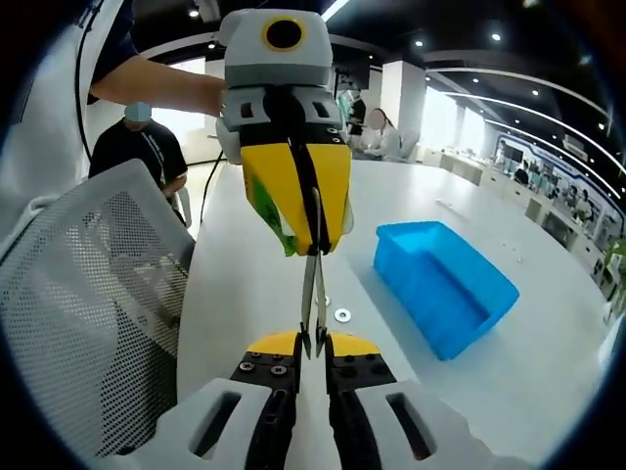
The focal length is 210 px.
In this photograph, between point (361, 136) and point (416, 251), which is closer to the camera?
point (416, 251)

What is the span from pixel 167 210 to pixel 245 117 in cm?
22.8

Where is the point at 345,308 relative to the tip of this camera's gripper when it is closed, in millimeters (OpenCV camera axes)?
(27, 8, 73)

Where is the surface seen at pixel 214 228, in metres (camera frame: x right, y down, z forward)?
(-0.165, -0.018, 0.313)

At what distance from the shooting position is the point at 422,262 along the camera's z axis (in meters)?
0.263

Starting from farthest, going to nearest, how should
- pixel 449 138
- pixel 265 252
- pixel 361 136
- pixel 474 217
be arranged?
pixel 449 138
pixel 361 136
pixel 474 217
pixel 265 252

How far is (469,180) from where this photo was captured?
7.410 feet

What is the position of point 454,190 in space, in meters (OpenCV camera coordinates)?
(0.532, -0.187, 0.643)

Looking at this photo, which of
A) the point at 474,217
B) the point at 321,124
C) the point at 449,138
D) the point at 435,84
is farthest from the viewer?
the point at 449,138

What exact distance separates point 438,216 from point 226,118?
0.460 m

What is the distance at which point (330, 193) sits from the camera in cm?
7.6

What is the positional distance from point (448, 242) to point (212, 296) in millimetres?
307

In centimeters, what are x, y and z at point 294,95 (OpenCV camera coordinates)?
(-1.3, -9.6, 11.4)

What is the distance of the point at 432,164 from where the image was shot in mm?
2731

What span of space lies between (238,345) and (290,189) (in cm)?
14.8

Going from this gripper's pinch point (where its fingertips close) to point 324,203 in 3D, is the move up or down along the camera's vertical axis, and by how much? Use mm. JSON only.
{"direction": "up", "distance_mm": 75}

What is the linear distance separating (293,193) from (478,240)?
0.438 m

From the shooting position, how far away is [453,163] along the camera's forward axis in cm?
242.2

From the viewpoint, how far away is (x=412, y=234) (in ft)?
0.843

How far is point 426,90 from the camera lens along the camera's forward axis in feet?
10.170

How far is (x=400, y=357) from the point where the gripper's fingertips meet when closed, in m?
0.087

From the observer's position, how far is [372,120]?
1986 millimetres

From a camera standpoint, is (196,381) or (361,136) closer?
(196,381)

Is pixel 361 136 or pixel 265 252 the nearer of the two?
pixel 265 252

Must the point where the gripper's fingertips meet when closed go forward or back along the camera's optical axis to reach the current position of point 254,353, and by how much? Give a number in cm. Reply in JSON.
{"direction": "back", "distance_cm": 4.6}

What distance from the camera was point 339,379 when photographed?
0.066 meters

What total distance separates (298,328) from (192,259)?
17.3 centimetres
